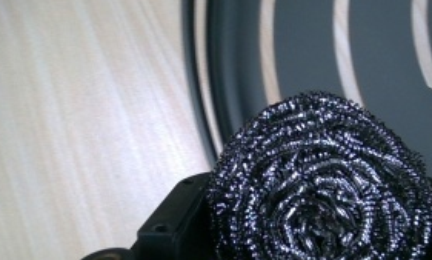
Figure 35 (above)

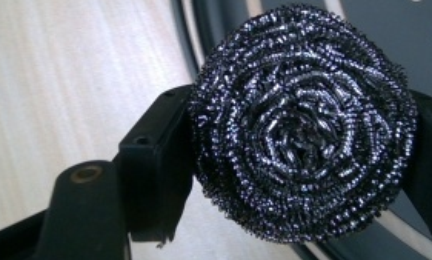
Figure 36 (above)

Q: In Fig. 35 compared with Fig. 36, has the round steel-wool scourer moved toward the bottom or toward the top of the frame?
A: toward the bottom
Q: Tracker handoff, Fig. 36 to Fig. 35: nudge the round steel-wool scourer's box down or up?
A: down
